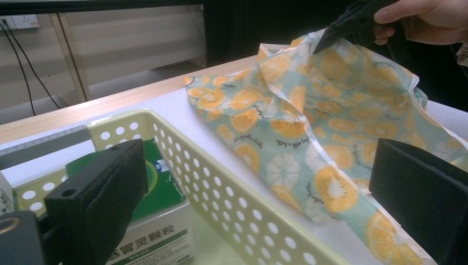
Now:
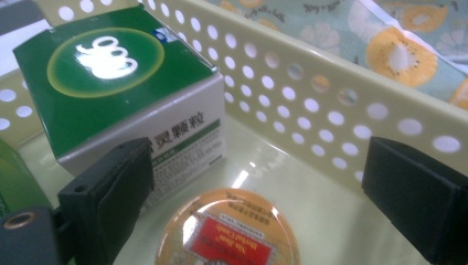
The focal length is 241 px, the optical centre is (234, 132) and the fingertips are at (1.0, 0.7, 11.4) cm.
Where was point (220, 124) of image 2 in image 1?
[187, 232]
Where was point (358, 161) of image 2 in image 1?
out of view
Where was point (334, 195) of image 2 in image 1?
out of view
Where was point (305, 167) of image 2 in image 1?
out of view
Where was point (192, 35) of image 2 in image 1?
[184, 160]
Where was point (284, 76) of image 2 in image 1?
[237, 203]
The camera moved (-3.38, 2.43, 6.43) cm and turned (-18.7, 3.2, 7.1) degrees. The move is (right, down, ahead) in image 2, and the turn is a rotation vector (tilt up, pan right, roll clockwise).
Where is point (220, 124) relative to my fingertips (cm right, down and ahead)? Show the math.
Match in image 1: (187, 232)
Lens distortion: small
Without the rotation = (187, 232) rotated by (18.7, -3.2, -7.1) degrees = (184, 154)
Parallax in x = 184 - 220 = -36 px
Pixels from centre = 184 - 234 = -50 px
Depth = (focal length × move right - pixels from centre × move ahead) / parallax = (241 × (-3.38) - (-50) × 6.43) / (-36) = (-814.58 - (-321.5)) / (-36) = -493.08 / (-36) = 13.7 cm
Right of the camera = (x - centre x) × depth / focal length = (220 - 234) × 13.7 / 241 = -0.8 cm
Down from the camera = (y - centre y) × depth / focal length = (124 - 132) × 13.7 / 241 = -0.5 cm
From the fingertips = (right, down, depth) - fingertips = (-0.8, -0.5, 13.7) - (1.0, 0.7, 11.4) = (-1.8, -1.2, 2.3) cm
Is that point where the fingertips would close? no
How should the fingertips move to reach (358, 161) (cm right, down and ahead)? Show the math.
Match in image 1: out of view, so can't triangulate
Depth ≈ 13.8 cm
Right of the camera = (x - centre x) × depth / focal length = (358 - 234) × 13.8 / 241 = 7.1 cm
Down from the camera = (y - centre y) × depth / focal length = (161 - 132) × 13.8 / 241 = 1.7 cm
From the fingertips = (right, down, depth) - fingertips = (7.1, 1.7, 13.8) - (1.0, 0.7, 11.4) = (6.1, 1.0, 2.4) cm
Is that point where the fingertips would close? no
